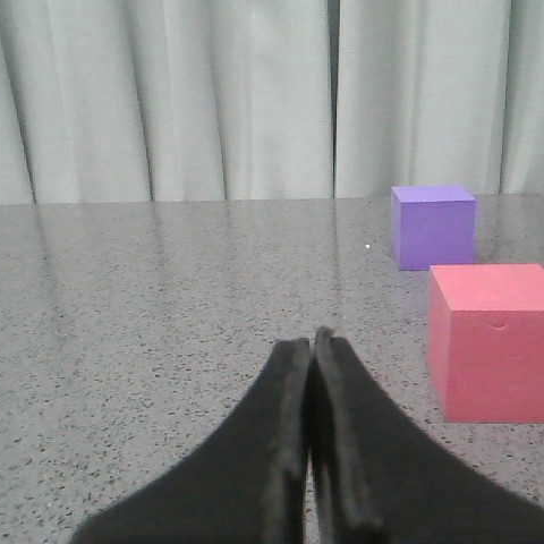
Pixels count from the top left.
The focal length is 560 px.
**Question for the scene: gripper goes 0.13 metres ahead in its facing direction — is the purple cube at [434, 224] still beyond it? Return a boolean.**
true

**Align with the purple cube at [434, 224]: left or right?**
To bring the tool in line with the purple cube at [434, 224], nudge it right.

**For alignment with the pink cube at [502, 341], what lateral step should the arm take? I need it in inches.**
Measured sideways from the fingers, the position of the pink cube at [502, 341] is 4 inches right.

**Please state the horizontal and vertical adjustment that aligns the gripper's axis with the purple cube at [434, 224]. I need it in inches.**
In the tool frame, pointing the fingers straight at the purple cube at [434, 224] calls for a shift of 4 inches right and 3 inches down.

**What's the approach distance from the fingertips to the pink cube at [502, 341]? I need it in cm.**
For the fingertips to be even with the pink cube at [502, 341], the arm must advance 13 centimetres.

